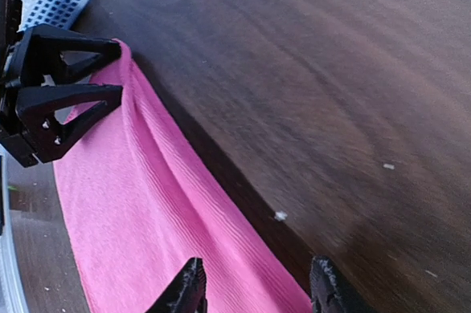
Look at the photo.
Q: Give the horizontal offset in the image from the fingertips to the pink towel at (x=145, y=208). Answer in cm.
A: 7 cm left
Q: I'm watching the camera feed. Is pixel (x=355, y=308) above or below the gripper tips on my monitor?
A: below
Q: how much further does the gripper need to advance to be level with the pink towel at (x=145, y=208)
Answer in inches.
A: approx. 2 in
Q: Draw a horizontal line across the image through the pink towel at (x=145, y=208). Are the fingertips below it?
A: yes
